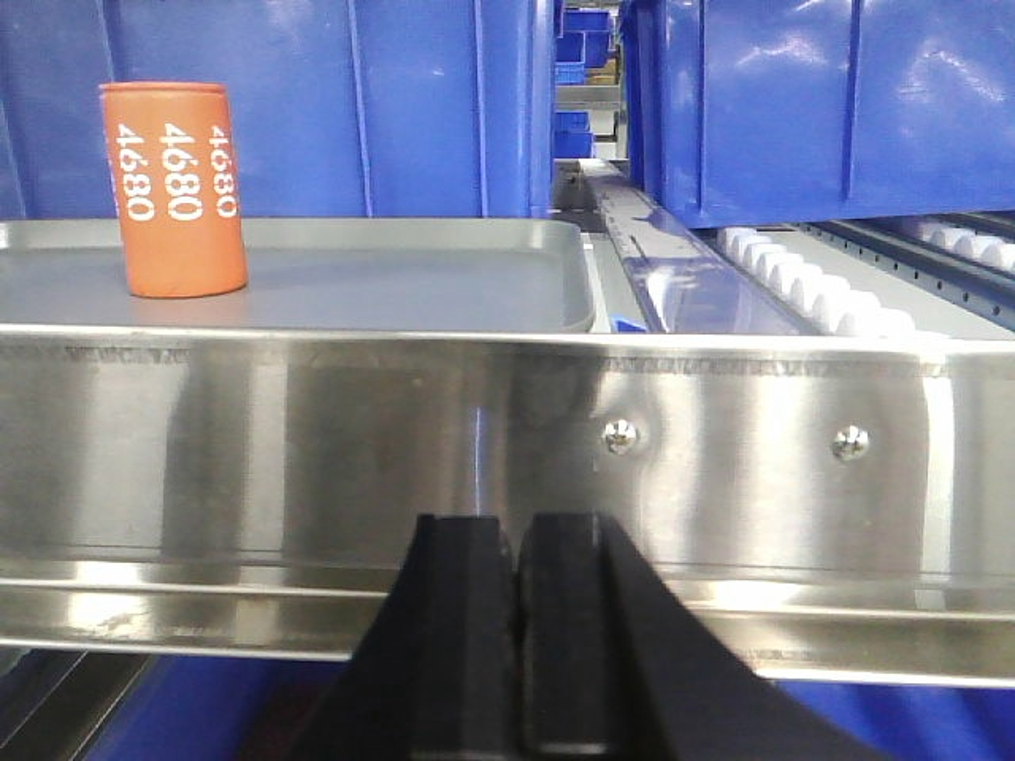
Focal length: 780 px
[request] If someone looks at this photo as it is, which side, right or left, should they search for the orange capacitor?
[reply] Left.
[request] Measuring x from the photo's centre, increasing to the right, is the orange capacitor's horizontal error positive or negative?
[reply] Negative.
